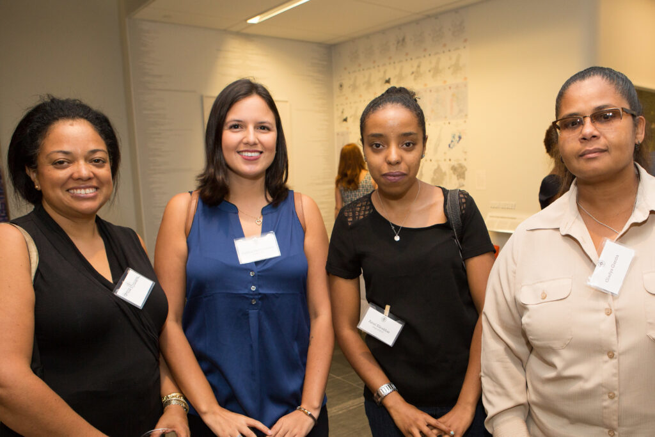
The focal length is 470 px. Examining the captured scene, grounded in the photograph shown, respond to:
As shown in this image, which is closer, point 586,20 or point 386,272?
point 386,272

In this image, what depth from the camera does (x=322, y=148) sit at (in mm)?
6242

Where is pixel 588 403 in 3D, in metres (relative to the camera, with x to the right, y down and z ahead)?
(0.64, 0.45, 1.15)

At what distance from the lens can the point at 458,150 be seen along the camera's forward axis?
15.8 feet

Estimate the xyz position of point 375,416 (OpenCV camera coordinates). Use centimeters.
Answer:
(16, 66, 155)

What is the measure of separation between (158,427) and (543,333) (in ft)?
3.68

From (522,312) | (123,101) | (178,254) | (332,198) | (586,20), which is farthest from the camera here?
(332,198)

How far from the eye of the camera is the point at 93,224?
4.77 ft

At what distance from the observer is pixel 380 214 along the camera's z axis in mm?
1572

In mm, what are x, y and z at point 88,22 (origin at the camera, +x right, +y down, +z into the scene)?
(-2421, -1984, 4723)

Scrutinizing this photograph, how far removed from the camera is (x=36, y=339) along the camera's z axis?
1.19m

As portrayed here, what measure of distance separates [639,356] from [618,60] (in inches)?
143

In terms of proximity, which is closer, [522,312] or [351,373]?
[522,312]

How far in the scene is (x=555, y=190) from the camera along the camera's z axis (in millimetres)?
2658

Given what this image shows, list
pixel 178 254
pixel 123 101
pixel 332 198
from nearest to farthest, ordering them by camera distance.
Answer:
pixel 178 254 < pixel 123 101 < pixel 332 198

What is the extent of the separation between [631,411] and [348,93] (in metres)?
5.41

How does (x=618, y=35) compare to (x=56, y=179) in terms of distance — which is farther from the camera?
(x=618, y=35)

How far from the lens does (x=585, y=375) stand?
1138mm

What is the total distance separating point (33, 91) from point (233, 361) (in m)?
4.24

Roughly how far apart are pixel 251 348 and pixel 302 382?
0.72 feet

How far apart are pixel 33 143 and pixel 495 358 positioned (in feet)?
4.72

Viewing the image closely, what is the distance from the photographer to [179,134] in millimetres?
5066

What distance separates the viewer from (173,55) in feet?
16.3
